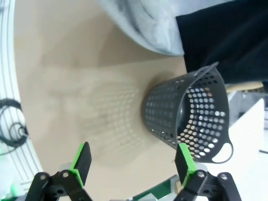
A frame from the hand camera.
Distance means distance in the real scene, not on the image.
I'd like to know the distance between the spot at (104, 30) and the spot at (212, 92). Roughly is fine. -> about 383 mm
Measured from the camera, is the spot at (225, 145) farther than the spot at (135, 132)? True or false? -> false
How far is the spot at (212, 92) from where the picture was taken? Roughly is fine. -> about 426 mm
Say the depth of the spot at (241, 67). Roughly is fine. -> about 421 mm
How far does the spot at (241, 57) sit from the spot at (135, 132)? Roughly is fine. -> about 438 mm
